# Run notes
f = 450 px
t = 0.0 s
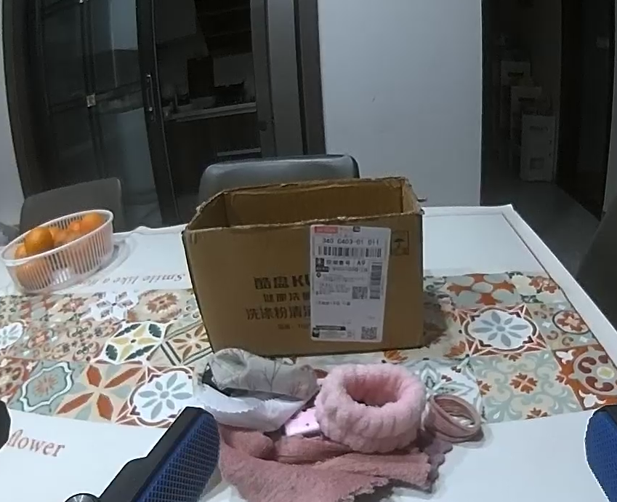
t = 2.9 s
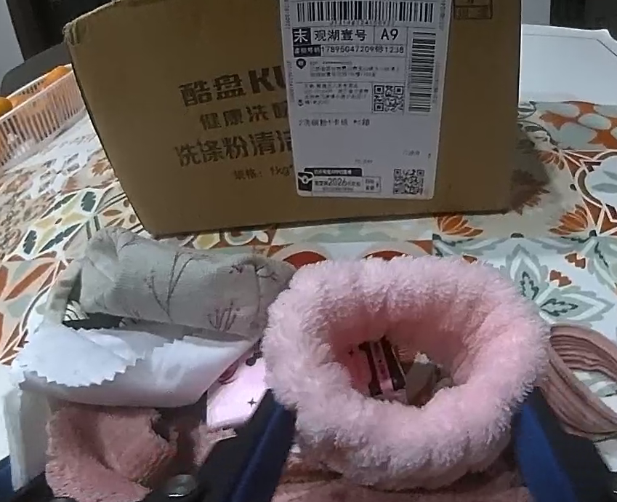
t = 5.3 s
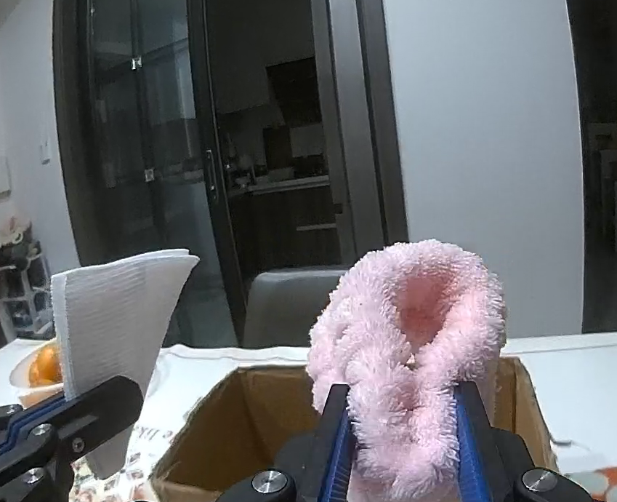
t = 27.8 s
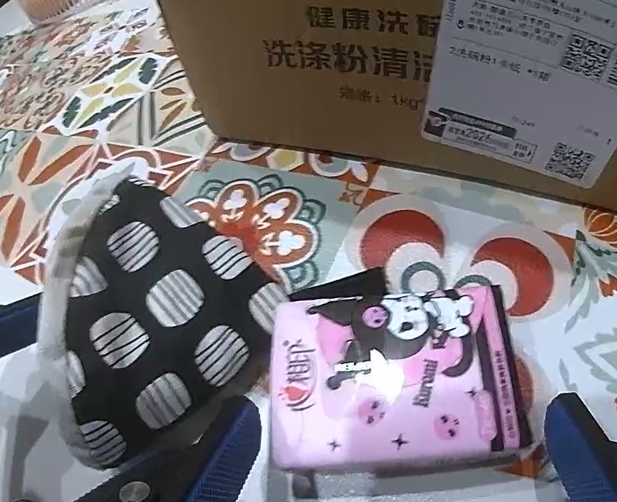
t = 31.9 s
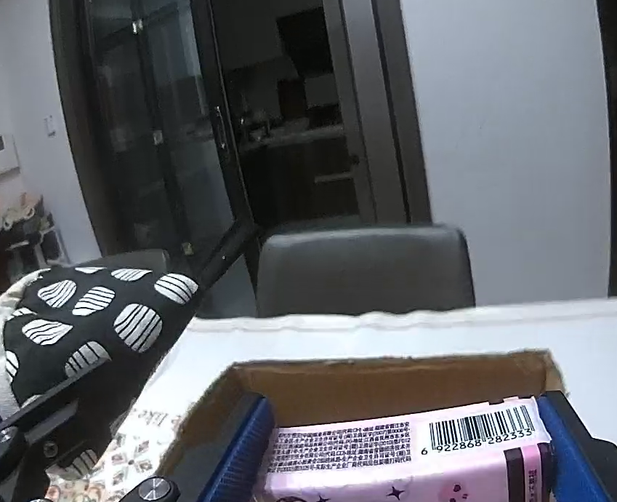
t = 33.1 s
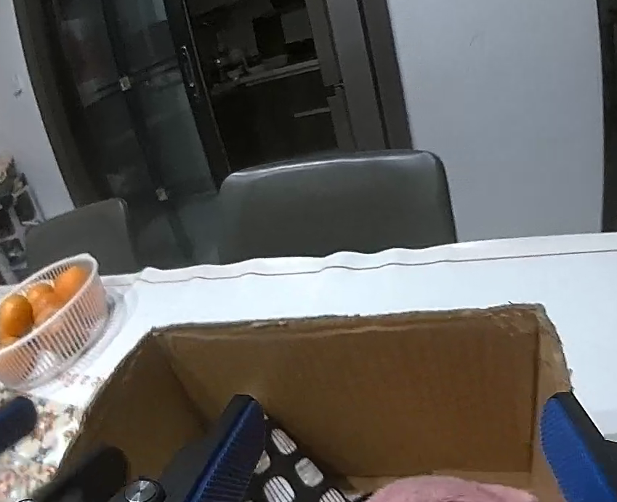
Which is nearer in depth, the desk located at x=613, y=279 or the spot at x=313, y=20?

the desk located at x=613, y=279

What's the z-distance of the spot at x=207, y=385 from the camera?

about 275 millimeters

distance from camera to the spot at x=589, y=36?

about 954 millimeters

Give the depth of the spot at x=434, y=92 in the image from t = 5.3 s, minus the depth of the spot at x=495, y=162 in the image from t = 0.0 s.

-2259 millimeters

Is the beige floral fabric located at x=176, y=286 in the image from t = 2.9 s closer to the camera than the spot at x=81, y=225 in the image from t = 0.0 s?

yes

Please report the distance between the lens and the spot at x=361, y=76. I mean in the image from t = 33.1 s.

about 1365 millimeters

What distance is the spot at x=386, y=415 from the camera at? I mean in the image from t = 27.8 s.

about 110 millimeters

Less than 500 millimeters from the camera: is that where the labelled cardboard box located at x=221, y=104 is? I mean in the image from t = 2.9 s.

yes

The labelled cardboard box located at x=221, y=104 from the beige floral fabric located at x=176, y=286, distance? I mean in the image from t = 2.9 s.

about 106 millimeters

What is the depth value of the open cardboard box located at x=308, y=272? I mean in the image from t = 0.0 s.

about 427 millimeters

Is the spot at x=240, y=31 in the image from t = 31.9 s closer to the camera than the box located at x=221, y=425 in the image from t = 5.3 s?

no

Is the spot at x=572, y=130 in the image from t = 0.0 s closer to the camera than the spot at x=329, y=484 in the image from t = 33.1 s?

no

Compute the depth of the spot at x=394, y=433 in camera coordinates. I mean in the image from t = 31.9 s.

about 100 millimeters

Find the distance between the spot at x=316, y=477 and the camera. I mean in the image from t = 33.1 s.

about 241 millimeters

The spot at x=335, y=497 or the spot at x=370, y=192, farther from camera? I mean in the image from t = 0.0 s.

the spot at x=370, y=192

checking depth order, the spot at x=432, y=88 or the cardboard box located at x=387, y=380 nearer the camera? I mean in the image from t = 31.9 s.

the cardboard box located at x=387, y=380

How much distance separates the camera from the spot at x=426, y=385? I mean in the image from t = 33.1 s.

about 224 millimeters

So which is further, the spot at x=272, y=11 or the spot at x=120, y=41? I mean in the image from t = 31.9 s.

the spot at x=272, y=11

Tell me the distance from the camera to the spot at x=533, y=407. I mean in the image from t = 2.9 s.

about 91 millimeters

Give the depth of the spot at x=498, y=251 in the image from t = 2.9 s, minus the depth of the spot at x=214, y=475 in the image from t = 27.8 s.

128 millimeters

